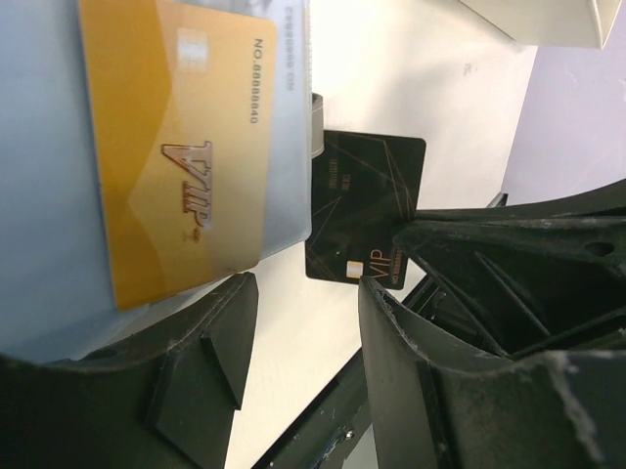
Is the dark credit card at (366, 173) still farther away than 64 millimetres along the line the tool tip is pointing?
No.
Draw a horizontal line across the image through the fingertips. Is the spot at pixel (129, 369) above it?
No.
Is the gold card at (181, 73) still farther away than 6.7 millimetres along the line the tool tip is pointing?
Yes.
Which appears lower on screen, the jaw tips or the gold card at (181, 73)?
The jaw tips are lower in the image.
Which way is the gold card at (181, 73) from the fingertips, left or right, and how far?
Roughly 32 millimetres to the left for the gold card at (181, 73).
